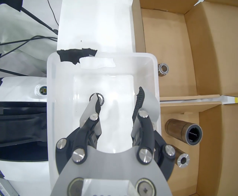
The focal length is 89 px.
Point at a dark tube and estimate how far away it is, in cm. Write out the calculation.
Pixel: (182, 132)
Opposite edges: (179, 140), (188, 122)
Apparent size = √((188 - 179)² + (140 - 122)²) = 20 px
Actual size ≈ 4.7 cm
Distance from the camera = focal length · actual size / apparent size = 89 · 4.7 / 20 = 20.9 cm
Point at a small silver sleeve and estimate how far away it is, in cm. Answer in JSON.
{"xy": [182, 159], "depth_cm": 20.4}
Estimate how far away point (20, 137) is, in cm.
44.2
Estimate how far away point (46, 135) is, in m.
0.494
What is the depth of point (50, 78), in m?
0.144
